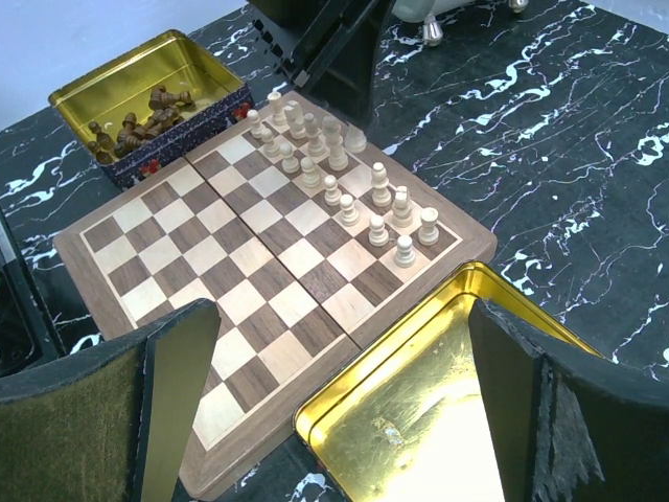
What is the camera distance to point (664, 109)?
0.436 metres

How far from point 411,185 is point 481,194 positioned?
7.0cm

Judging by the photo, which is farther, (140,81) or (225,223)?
(140,81)

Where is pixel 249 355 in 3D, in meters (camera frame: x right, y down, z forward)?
(-0.062, 0.076, 0.335)

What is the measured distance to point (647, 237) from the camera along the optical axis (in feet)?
1.179

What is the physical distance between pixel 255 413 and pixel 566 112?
1.359 ft

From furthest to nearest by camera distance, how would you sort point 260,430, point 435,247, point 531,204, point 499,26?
point 499,26, point 531,204, point 435,247, point 260,430

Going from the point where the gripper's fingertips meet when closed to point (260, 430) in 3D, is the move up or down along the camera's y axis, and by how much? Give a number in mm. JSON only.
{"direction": "down", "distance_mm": 100}

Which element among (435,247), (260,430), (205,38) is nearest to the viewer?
(260,430)

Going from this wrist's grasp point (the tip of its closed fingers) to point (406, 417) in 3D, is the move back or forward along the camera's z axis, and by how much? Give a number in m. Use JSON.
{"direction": "forward", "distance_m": 0.161}

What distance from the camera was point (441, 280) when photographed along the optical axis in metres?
0.342

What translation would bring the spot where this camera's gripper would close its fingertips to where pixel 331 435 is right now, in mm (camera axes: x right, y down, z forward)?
(-4, 108, 163)

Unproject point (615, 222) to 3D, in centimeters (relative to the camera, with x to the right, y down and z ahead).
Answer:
(24.2, -2.5, 37.3)

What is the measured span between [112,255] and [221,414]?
0.618 feet

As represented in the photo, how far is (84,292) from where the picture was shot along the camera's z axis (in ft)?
1.296

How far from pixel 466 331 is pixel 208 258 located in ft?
0.723

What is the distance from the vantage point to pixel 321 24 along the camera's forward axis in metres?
0.258

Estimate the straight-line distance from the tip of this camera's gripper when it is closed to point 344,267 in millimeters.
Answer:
214

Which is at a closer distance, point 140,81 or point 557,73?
point 557,73

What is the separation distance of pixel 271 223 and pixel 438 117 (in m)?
0.219

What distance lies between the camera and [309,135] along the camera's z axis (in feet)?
1.381

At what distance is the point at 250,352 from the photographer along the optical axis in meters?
0.336

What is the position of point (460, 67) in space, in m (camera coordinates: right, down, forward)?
(0.148, -0.214, 0.521)

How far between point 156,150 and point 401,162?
0.241 metres

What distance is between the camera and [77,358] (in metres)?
0.098

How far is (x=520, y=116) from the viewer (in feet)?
1.516

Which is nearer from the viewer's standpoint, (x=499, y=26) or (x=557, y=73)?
(x=557, y=73)
